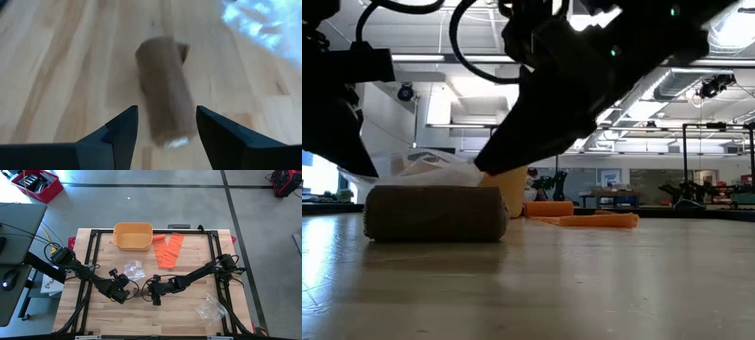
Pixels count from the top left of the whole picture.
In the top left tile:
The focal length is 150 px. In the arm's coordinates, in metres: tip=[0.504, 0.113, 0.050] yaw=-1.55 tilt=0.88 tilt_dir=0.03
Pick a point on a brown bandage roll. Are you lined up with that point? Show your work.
Brown bandage roll: at (164, 108)
Where the gripper would land, going straight down: (167, 117)
Error right in the picture ≈ -0.002 m
Error up in the picture ≈ 0.008 m
Picture right, in the arm's axes = (cos(yaw), sin(yaw)) = (cos(-1.55), sin(-1.55)) = (0.021, -1.000)
Picture up, in the arm's axes = (-sin(yaw), cos(yaw)) = (1.000, 0.021)
Move = error right · picture right + error up · picture up = -0.002 · (0.021, -1.000) + 0.008 · (1.000, 0.021) = (0.008, 0.002) m
Goal = tip + move = (0.504, 0.113) + (0.008, 0.002) = (0.512, 0.115) m
Distance to move = √(0.008² + 0.002²) = 0.008 m
Lined up (within 0.02 m)? 0.008 < 0.02, so yes
